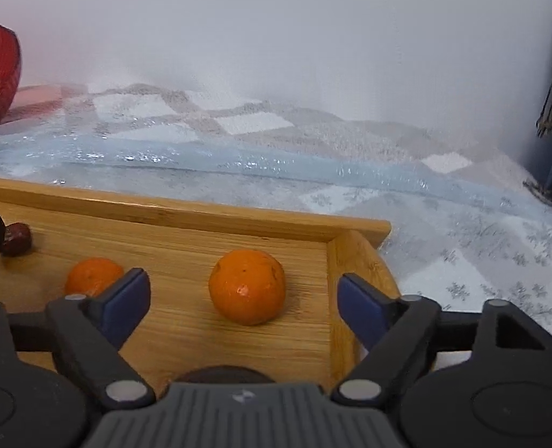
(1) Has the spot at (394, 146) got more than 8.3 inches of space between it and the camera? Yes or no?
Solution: Yes
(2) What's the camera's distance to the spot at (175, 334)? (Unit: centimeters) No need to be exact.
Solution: Looks like 21 centimeters.
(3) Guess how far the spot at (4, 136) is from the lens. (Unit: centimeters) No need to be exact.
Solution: Depth: 33 centimeters.
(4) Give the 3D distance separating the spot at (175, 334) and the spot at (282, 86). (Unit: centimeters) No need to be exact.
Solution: approx 41 centimeters
